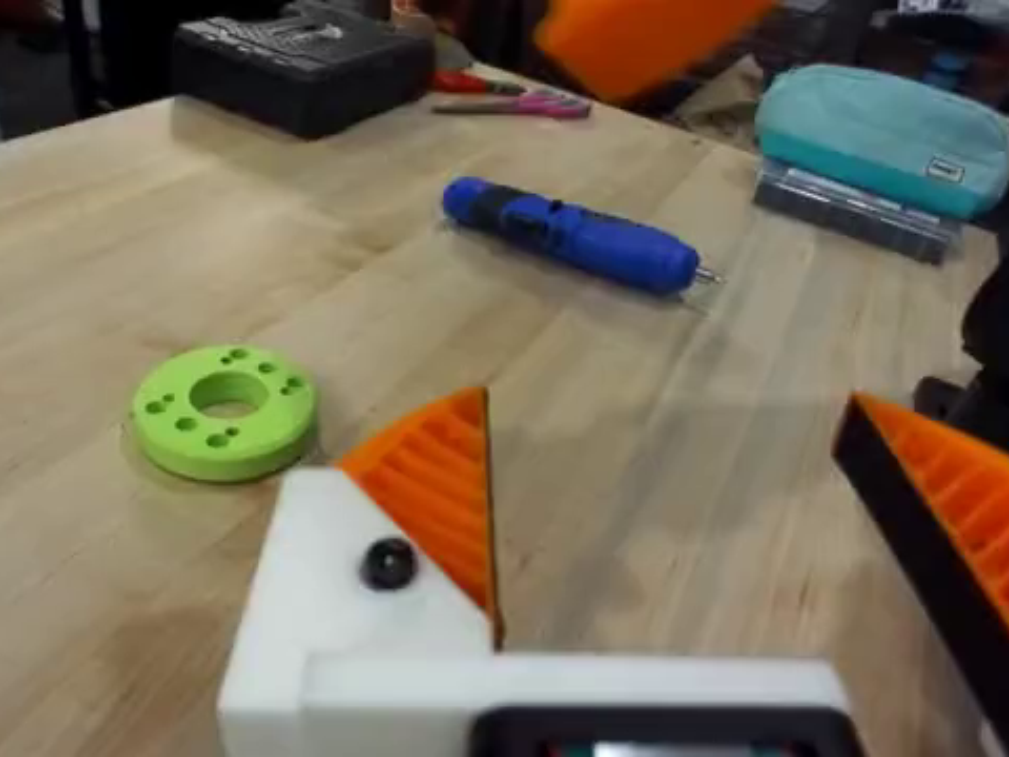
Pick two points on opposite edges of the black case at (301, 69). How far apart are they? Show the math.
Actual span ~ 26.1 cm
Opposite edges: (172, 43), (426, 94)
Span in pixels = sqrt((426 - 172)**2 + (94 - 43)**2) = 259 px
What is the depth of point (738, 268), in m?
0.653
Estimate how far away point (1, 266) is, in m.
0.474
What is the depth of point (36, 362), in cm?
41.1
